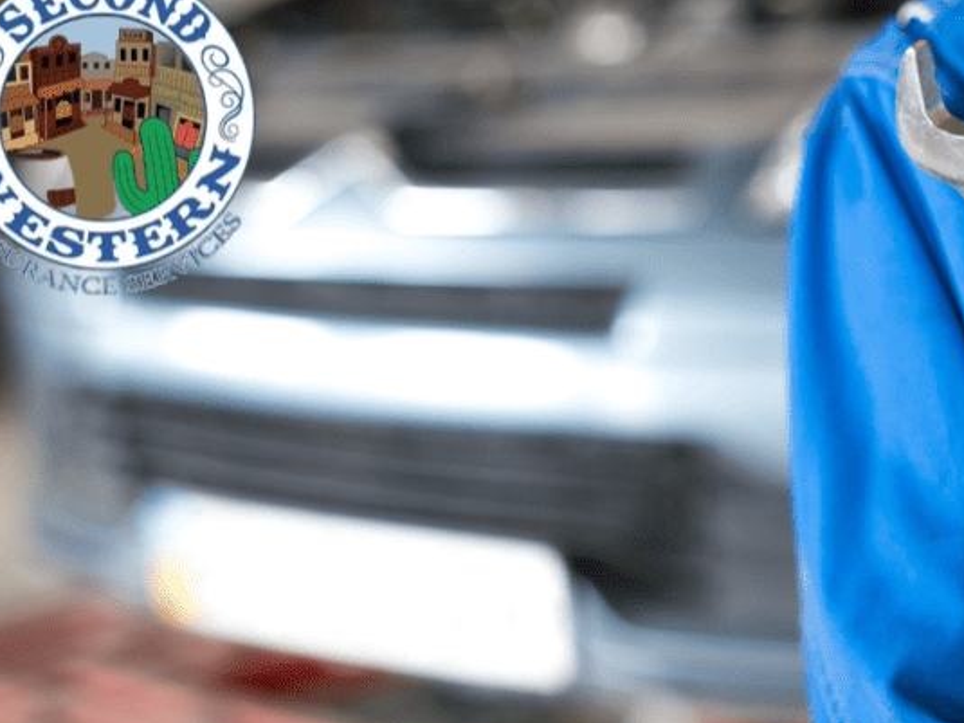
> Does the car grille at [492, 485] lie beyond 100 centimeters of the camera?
yes
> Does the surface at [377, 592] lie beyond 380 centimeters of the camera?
no
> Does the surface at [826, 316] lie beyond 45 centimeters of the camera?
yes
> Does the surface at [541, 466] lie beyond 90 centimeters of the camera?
yes
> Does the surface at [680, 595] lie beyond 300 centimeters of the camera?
no
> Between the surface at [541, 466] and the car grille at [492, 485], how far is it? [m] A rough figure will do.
0.08 meters
